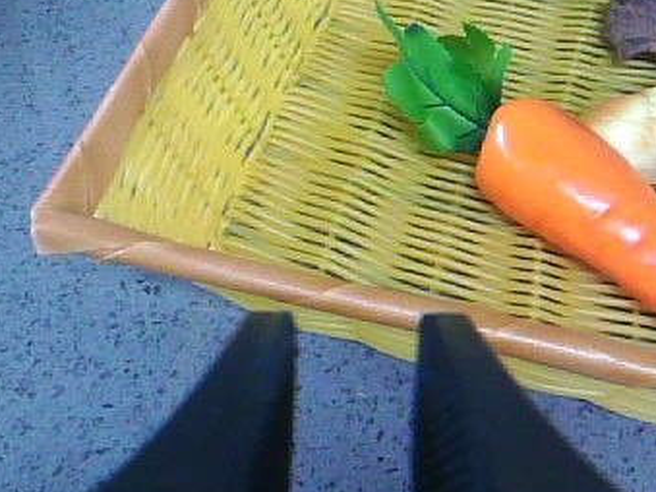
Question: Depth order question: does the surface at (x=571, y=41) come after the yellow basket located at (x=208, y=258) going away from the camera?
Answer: yes

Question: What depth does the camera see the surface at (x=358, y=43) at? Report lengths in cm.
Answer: 39.2 cm

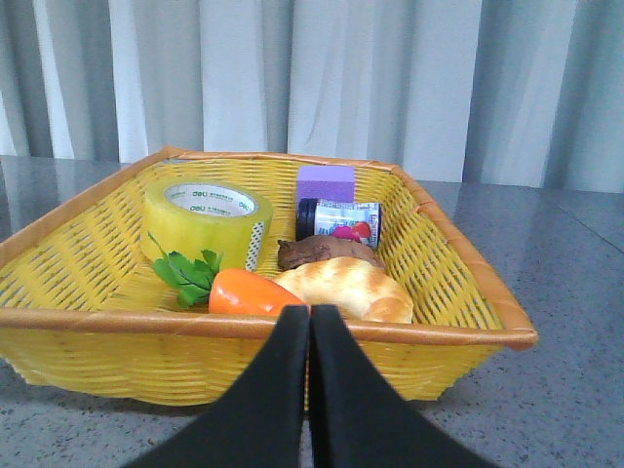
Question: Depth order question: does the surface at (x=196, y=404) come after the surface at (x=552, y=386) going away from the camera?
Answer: no

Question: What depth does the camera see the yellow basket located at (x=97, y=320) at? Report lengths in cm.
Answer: 19.5 cm

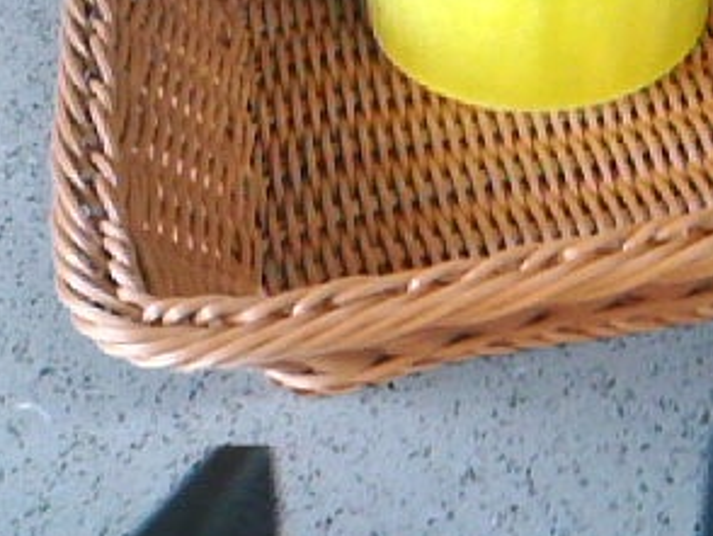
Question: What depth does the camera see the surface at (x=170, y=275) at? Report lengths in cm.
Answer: 27.3 cm

